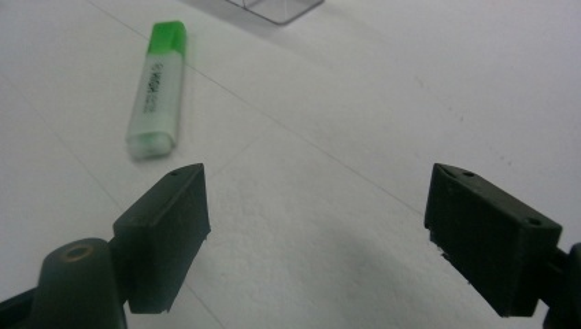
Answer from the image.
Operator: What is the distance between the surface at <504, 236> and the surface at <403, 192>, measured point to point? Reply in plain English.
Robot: roughly 82 mm
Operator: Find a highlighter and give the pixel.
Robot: <158, 89>
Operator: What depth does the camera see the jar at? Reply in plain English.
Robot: I can't tell, because I don't see any jar.
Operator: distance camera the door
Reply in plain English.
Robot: I can't answer that: there isn't a door in the photo.
